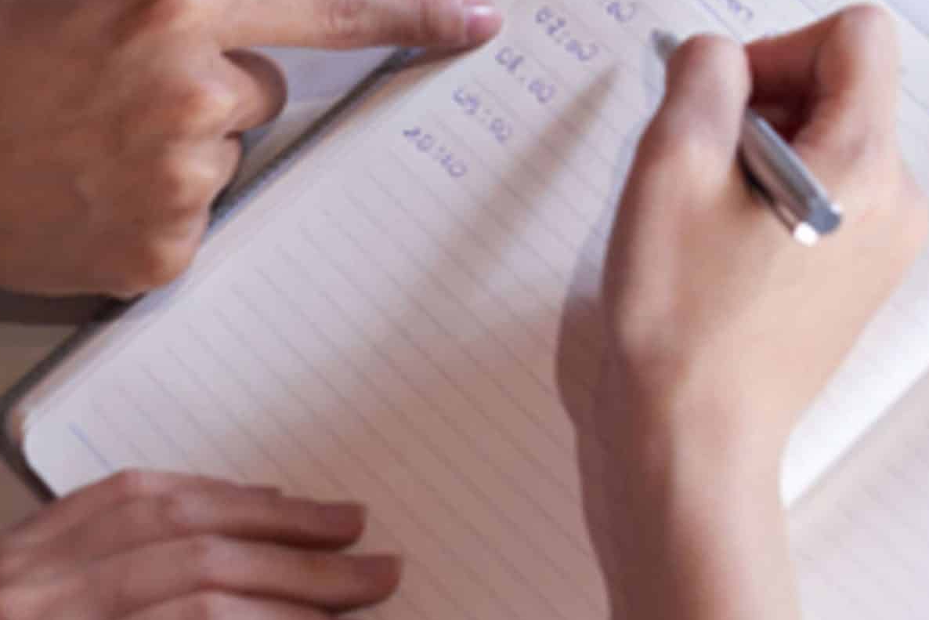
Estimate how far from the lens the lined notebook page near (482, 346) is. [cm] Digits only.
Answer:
66
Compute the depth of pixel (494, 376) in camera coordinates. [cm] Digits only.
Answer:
65
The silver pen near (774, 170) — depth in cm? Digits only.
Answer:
62
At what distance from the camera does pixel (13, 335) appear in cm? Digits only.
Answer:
68
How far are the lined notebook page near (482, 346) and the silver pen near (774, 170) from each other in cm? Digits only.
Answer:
9
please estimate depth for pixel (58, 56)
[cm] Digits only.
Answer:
67
